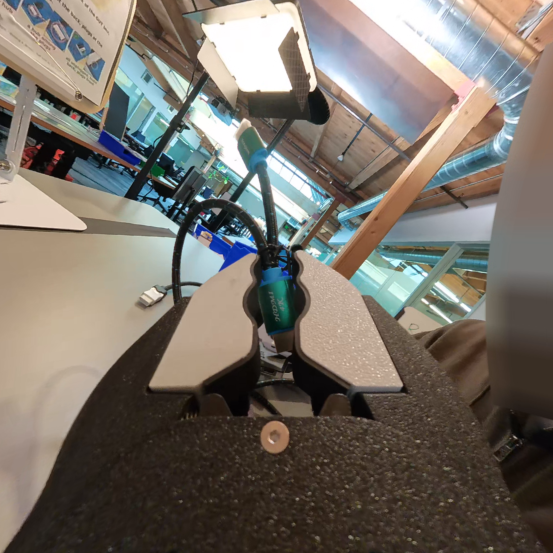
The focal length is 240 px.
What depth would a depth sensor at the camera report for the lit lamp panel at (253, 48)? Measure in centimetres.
61.4cm
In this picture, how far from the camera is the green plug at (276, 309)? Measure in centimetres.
12.2cm
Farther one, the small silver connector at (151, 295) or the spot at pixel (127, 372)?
The small silver connector at (151, 295)
